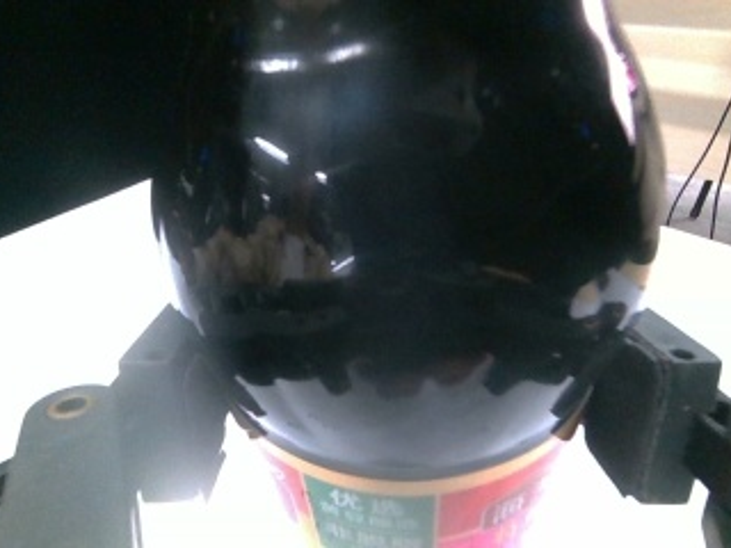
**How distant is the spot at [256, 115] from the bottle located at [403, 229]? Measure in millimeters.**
16 millimetres.

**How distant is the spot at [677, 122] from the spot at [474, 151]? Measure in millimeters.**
1432 millimetres.

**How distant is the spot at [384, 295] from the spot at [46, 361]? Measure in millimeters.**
294 millimetres.

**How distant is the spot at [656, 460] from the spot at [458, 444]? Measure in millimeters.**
36 millimetres.

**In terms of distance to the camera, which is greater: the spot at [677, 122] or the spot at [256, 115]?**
The spot at [677, 122].

